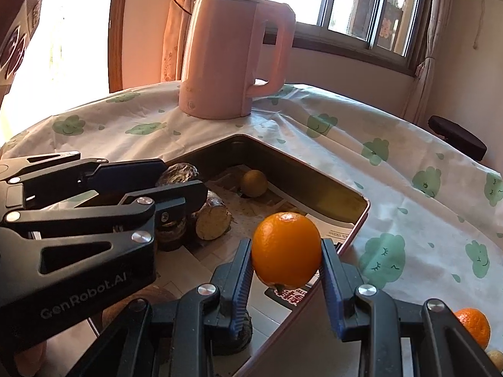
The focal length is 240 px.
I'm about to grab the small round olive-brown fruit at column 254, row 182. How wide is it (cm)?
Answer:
2.5
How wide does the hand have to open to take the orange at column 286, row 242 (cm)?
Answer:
3.2
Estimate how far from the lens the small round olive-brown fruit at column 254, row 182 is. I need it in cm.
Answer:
21.5
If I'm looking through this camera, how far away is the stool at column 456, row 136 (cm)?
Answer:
147.7
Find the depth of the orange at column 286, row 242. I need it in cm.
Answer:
10.1
